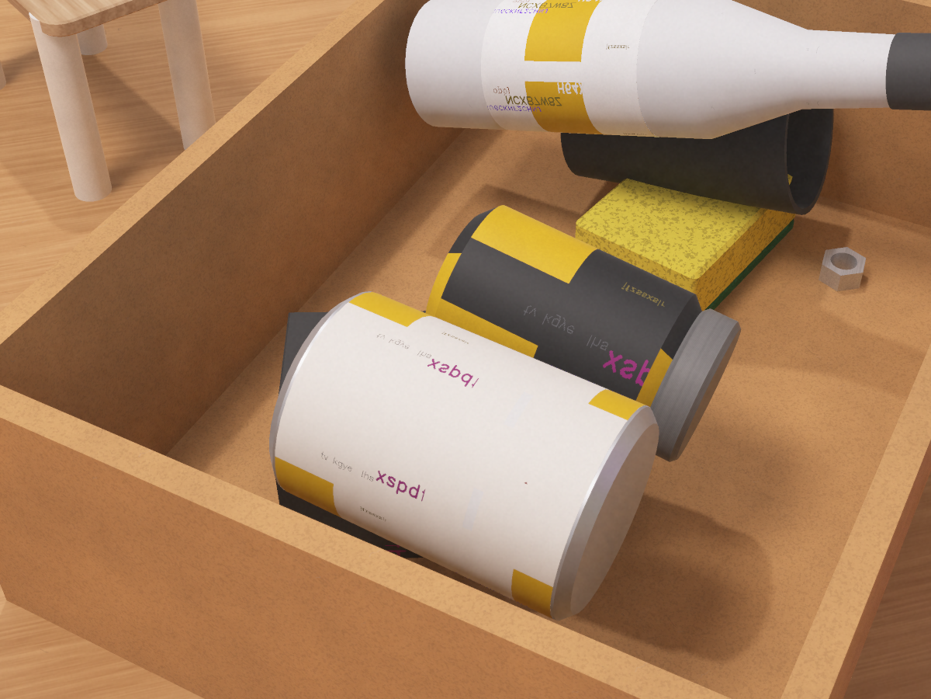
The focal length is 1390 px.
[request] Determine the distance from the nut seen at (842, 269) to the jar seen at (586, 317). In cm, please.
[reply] 23.7
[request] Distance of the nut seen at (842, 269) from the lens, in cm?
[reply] 67.3
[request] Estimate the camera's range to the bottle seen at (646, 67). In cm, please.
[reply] 57.7
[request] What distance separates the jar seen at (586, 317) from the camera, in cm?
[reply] 48.5
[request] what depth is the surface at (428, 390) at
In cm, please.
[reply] 43.0
